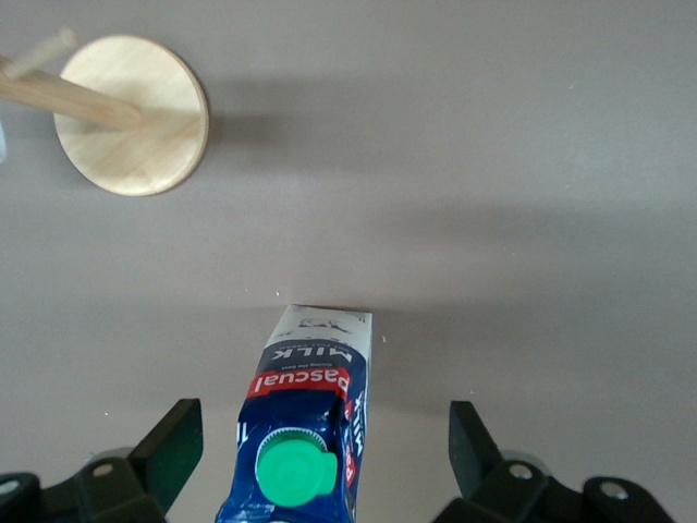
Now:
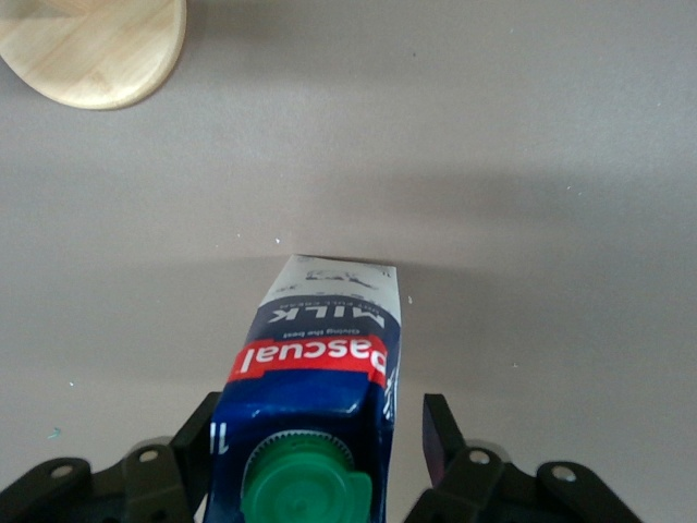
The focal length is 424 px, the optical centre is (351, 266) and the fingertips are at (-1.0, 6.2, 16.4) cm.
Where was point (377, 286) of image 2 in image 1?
[352, 330]
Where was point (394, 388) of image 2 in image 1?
[364, 407]
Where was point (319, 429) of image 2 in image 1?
[304, 427]
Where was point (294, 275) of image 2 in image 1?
[290, 322]
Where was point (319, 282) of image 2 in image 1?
[308, 329]
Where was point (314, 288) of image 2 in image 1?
[304, 333]
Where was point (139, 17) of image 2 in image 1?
[174, 130]
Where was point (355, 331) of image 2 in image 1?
[329, 364]
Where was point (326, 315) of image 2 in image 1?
[310, 354]
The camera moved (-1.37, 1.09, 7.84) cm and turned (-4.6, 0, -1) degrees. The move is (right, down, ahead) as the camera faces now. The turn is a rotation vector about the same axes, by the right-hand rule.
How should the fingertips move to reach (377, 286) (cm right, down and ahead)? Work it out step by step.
Match in image 1: (352, 330)
Lens distortion: small
Corrected for the turn = (352, 330) rotated by (4.6, 0, 1) degrees = (351, 296)
Shift in x = 351 - 377 = -26 px
Pixels from centre = 351 - 351 = 0 px
Depth = (focal length * move right - pixels from centre * move ahead) / shift = (424 * (-1.37) - 0 * 7.84) / (-26) = (-580.88 - 0) / (-26) = -580.88 / (-26) = 22.3 cm
Right of the camera = (x - centre x) * depth / focal length = (377 - 351) * 22.3 / 424 = 1.4 cm
Down from the camera = (y - centre y) * depth / focal length = (286 - 266) * 22.3 / 424 = 1.1 cm
From the fingertips = (right, down, depth) - fingertips = (1.4, 1.1, 22.3) - (-1.0, 6.2, 16.4) = (2.4, -5.1, 5.9) cm
If I closed now, would that point be between the fingertips? no
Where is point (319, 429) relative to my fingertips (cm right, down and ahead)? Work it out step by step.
Match in image 1: (304, 427)
Lens distortion: small
Corrected for the turn = (304, 427) rotated by (4.6, 0, 1) degrees = (303, 388)
Shift in y = 388 - 429 = -41 px
Pixels from centre = 388 - 266 = 122 px
Depth = (focal length * move down - pixels from centre * move ahead) / shift = (424 * 1.09 - 122 * 7.84) / (-41) = (462.16 - 956.48) / (-41) = -494.32 / (-41) = 12.1 cm
Right of the camera = (x - centre x) * depth / focal length = (319 - 351) * 12.1 / 424 = -0.9 cm
Down from the camera = (y - centre y) * depth / focal length = (429 - 266) * 12.1 / 424 = 4.7 cm
From the fingertips = (right, down, depth) - fingertips = (-0.9, 4.7, 12.1) - (-1.0, 6.2, 16.4) = (0.1, -1.5, -4.3) cm
If I closed now, would that point be between the fingertips? no
